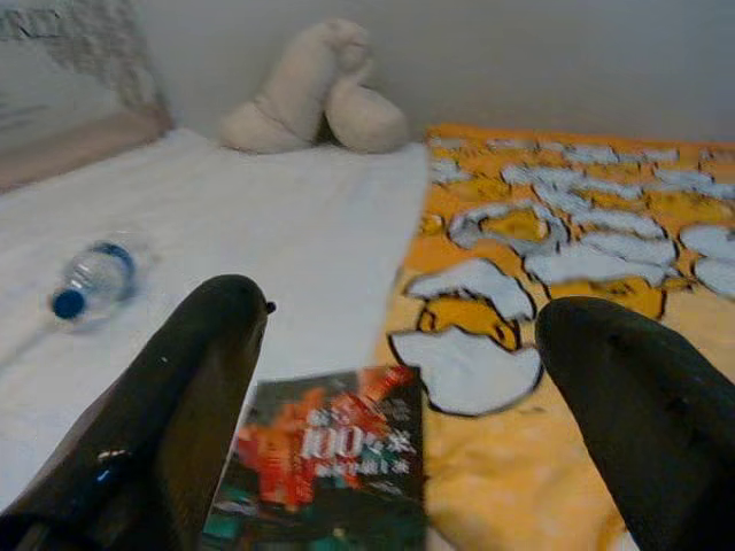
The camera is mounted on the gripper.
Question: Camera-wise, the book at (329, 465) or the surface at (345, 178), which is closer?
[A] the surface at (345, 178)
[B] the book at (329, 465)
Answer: [B] the book at (329, 465)

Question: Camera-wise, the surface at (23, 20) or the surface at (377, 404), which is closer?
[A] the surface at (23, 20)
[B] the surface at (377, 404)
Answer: [B] the surface at (377, 404)

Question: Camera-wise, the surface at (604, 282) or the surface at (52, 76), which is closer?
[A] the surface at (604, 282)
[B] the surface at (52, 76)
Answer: [A] the surface at (604, 282)

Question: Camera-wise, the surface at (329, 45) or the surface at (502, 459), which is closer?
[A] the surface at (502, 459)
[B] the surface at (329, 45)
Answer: [A] the surface at (502, 459)

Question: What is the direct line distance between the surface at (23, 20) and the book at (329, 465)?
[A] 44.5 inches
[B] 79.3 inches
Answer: [A] 44.5 inches

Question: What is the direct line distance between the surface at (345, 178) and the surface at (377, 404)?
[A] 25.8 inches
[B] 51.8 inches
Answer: [A] 25.8 inches

